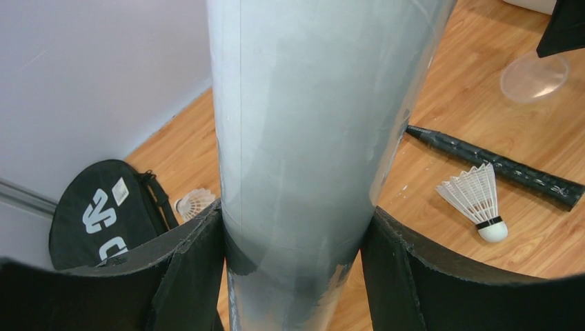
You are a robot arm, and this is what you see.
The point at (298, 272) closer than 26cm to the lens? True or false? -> true
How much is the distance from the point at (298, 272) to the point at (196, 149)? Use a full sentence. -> Between the point at (298, 272) and the point at (196, 149), the distance is 53.0cm.
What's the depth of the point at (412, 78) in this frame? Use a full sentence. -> The camera is separated from the point at (412, 78) by 7.2cm.
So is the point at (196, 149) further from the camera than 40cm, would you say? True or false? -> true
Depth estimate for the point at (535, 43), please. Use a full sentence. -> The point at (535, 43) lies at roughly 42.1cm from the camera.
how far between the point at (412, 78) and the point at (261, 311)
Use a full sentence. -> The estimated distance from the point at (261, 311) to the point at (412, 78) is 11.1cm.
